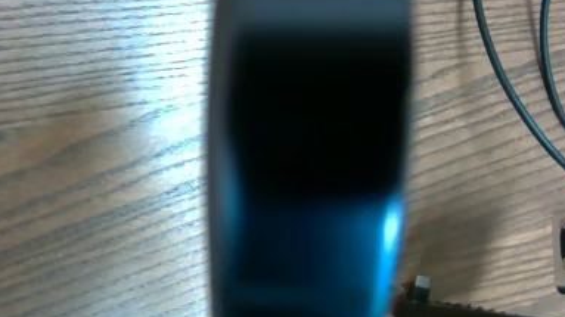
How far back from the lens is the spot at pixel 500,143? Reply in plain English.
Around 320 mm.

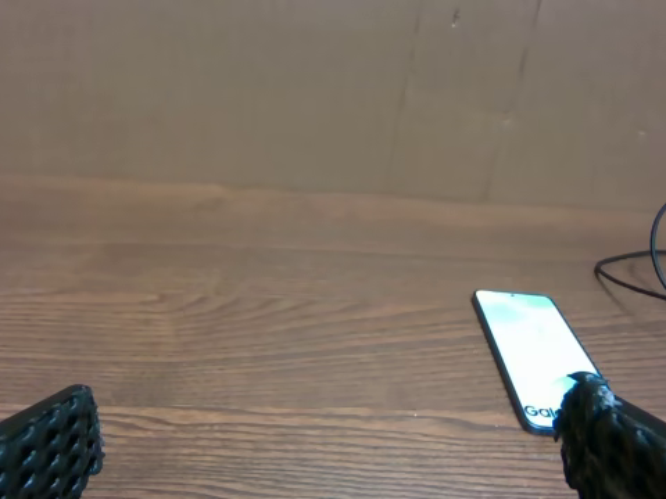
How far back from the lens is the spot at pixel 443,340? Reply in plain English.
Around 379 mm.

